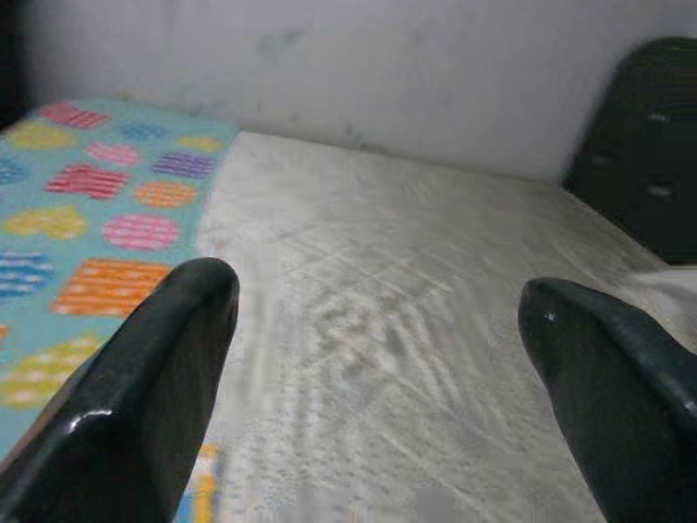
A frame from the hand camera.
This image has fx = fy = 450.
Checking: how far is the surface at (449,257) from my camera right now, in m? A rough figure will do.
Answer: I'd say 0.97 meters.
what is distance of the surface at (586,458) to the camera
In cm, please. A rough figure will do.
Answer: It's roughly 8 centimeters from the lens.
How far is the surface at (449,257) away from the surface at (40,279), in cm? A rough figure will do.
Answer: About 74 centimeters.
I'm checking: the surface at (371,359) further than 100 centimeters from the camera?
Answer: No.
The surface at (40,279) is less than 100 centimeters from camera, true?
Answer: Yes.
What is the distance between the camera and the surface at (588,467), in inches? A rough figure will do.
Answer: Estimated at 3 inches.
